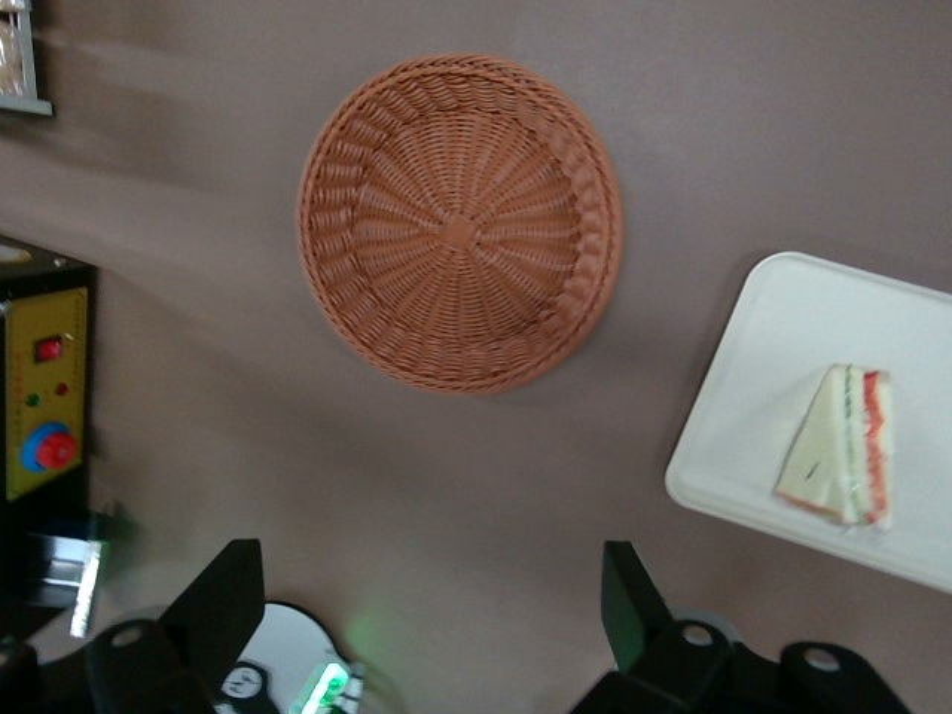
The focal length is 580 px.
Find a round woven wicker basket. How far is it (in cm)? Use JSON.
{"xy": [461, 214], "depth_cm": 54.1}
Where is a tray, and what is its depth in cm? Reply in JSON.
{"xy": [811, 313], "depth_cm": 51.8}
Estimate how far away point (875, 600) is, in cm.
58.7
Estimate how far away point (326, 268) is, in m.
0.55
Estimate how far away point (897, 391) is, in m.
0.53
